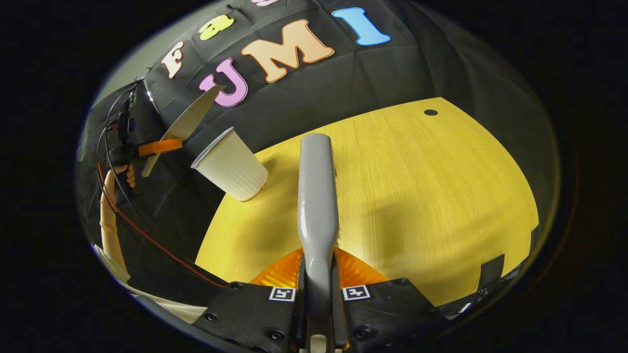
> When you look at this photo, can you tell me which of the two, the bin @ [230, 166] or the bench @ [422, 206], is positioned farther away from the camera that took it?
From the camera's viewpoint, the farther of the bin @ [230, 166] and the bench @ [422, 206] is the bin.
